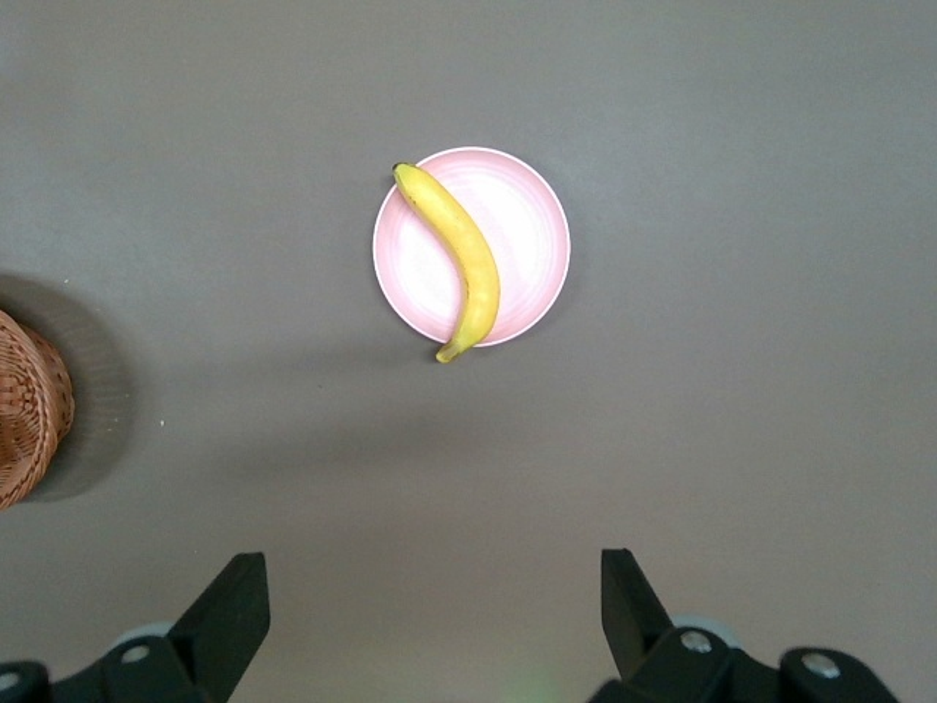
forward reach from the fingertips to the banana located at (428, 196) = 38.4 centimetres.
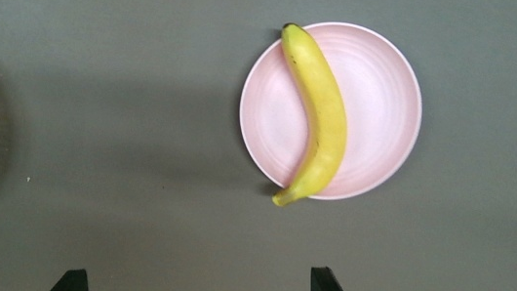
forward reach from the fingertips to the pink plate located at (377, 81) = 25.9 centimetres.
